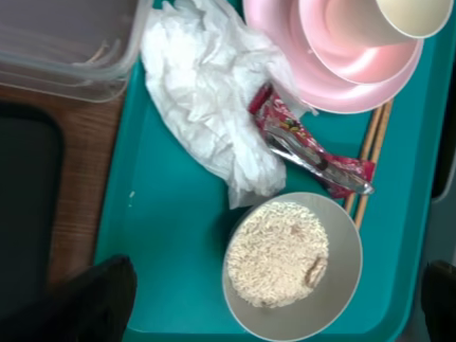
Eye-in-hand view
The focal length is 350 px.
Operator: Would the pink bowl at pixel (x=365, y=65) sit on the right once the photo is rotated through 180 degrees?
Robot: No.
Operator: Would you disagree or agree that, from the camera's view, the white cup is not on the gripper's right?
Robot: Disagree.
